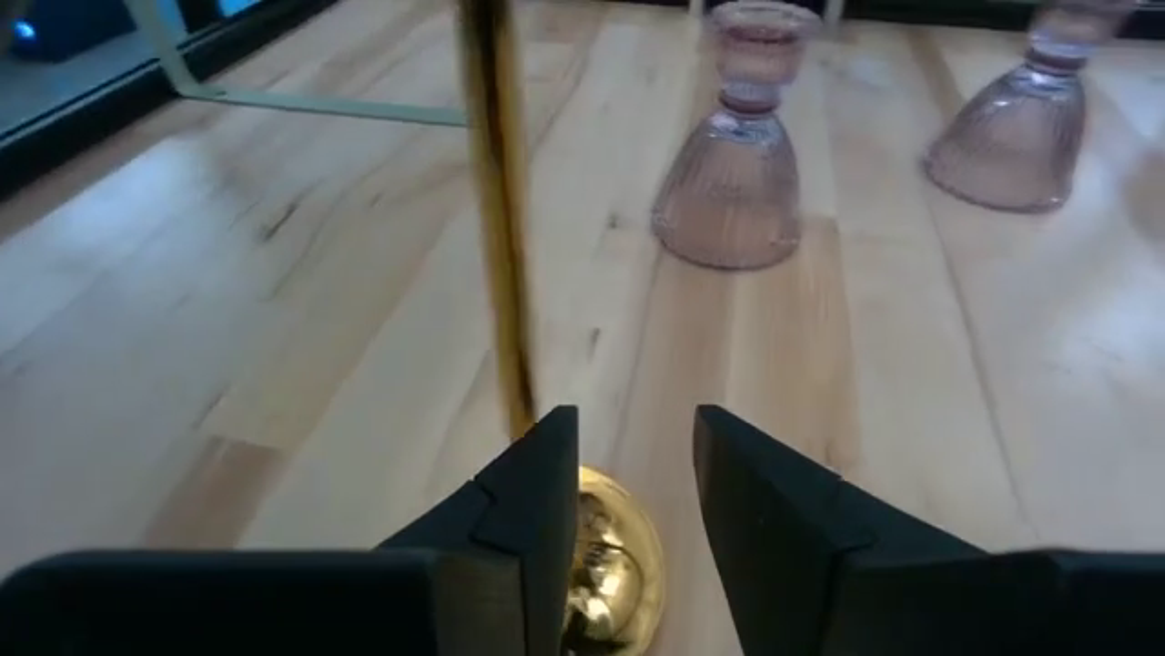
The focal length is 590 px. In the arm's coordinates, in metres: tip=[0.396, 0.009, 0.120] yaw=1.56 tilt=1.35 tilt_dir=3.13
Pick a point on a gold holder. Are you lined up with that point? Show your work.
Gold holder: pixel (616, 565)
Where the gripper would land if it went straight down: (627, 634)
Gap right in the picture ≈ -0.003 m
Gap up in the picture ≈ 0.015 m
Picture right, in the arm's axes = (cos(yaw), sin(yaw)) = (cos(1.56), sin(1.56)) = (0.011, 1.000)
Picture up, in the arm's axes = (-sin(yaw), cos(yaw)) = (-1.000, 0.011)
Move = gap right · picture right + gap up · picture up = -0.003 · (0.011, 1.000) + 0.015 · (-1.000, 0.011) = (-0.015, -0.003) m
New position = tip + move = (0.396, 0.009) + (-0.015, -0.003) = (0.381, 0.006) m
Length of the move = √((-0.015)² + (-0.003)²) = 0.015 m
Lined up (within 0.02 m)? 0.015 < 0.02, so yes
